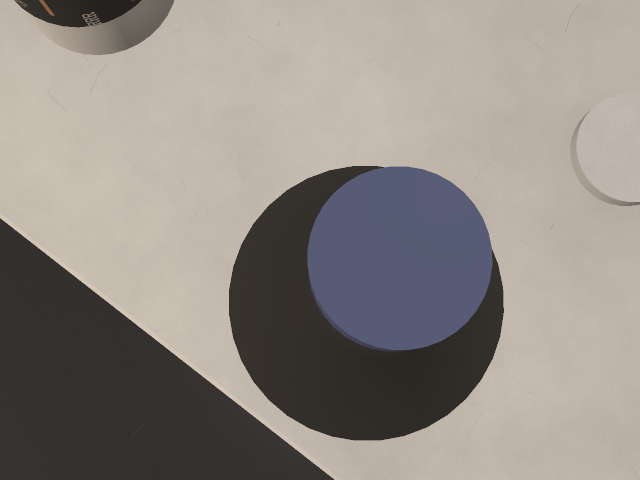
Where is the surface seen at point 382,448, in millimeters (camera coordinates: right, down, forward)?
(28, 94, 455)

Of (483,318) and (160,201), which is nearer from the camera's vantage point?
(483,318)

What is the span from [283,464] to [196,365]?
26.97 inches

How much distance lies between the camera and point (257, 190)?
1.538ft

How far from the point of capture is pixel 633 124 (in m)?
0.461

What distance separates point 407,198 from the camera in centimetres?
16.4

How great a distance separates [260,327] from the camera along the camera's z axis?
0.255m

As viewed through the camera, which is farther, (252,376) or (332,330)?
(252,376)

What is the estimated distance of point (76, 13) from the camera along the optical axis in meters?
0.421

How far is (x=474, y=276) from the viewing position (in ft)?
0.532

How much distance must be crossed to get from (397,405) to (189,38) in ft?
0.910

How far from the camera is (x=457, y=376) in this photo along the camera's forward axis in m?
0.257

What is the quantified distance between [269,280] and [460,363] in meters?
0.052

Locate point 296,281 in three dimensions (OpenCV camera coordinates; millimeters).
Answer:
(-5, 10, 232)

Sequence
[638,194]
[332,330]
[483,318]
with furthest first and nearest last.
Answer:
[638,194]
[483,318]
[332,330]

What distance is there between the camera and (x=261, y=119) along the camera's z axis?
0.473 metres

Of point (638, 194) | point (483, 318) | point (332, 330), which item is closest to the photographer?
point (332, 330)

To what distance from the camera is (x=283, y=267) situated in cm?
24.1

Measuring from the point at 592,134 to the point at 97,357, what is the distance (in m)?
0.789

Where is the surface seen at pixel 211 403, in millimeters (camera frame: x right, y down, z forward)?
(-122, 183, 1124)

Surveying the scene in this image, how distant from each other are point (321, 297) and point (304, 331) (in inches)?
2.82

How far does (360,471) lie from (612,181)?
0.175m
